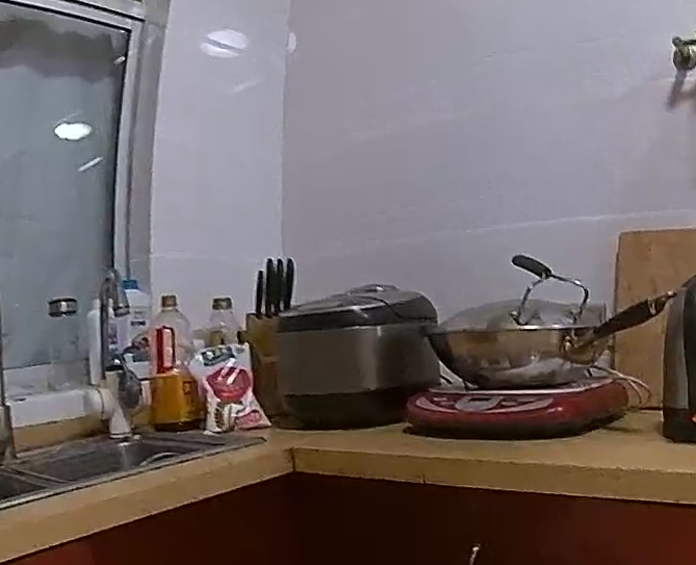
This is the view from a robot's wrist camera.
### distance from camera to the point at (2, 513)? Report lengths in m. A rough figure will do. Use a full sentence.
The point at (2, 513) has a depth from the camera of 0.64 m.

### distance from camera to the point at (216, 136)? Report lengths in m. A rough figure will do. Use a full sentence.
The point at (216, 136) has a depth from the camera of 1.66 m.

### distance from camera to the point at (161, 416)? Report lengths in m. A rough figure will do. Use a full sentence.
The point at (161, 416) has a depth from the camera of 1.25 m.

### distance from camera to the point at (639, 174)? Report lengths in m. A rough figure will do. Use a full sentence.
The point at (639, 174) has a depth from the camera of 1.20 m.

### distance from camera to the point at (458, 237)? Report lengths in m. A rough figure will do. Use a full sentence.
The point at (458, 237) has a depth from the camera of 1.46 m.

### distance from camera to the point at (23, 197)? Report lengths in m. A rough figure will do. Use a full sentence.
The point at (23, 197) has a depth from the camera of 1.43 m.

